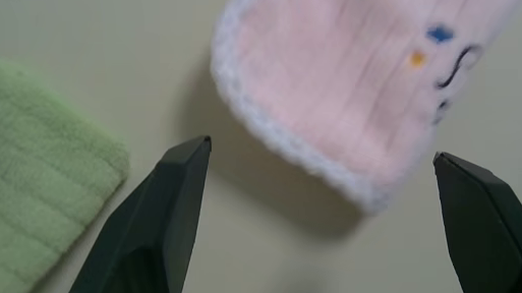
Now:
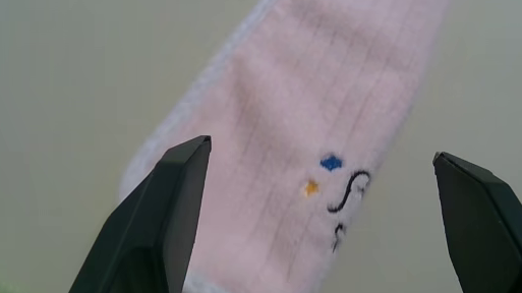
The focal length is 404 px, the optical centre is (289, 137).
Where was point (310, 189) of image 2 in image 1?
[416, 60]
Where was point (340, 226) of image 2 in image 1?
[443, 103]
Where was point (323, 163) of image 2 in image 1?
[430, 33]
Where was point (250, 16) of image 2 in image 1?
out of view
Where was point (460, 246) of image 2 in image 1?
on the gripper
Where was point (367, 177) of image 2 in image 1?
[479, 52]
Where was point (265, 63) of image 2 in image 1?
out of view
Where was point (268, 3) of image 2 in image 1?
out of view
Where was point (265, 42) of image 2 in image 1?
out of view
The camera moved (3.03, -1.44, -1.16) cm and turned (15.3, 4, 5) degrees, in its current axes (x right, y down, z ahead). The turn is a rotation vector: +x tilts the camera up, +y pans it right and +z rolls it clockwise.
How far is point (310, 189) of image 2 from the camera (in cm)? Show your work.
Same point in image 1: (416, 60)
Lens distortion: small
With the camera's turn undone = (416, 60) rotated by (-15.3, -4, -5) degrees = (381, 160)
Parallax in x = 381 − 310 = 71 px
Pixels from centre = 381 − 289 = 92 px
Depth = (focal length × move right − pixels from centre × move ahead) ÷ parallax = (404 × 3.03 − 92 × (-1.16)) ÷ 71 = (1224.12 − (-106.72)) ÷ 71 = 1330.84 ÷ 71 = 18.7 cm
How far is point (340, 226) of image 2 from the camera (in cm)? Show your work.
Same point in image 1: (443, 103)
Lens distortion: small
With the camera's turn undone = (443, 103) rotated by (-15.3, -4, -5) degrees = (414, 199)
Parallax in x = 414 − 340 = 74 px
Pixels from centre = 414 − 289 = 125 px
Depth = (focal length × move right − pixels from centre × move ahead) ÷ parallax = (404 × 3.03 − 125 × (-1.16)) ÷ 74 = (1224.12 − (-145)) ÷ 74 = 1369.12 ÷ 74 = 18.5 cm
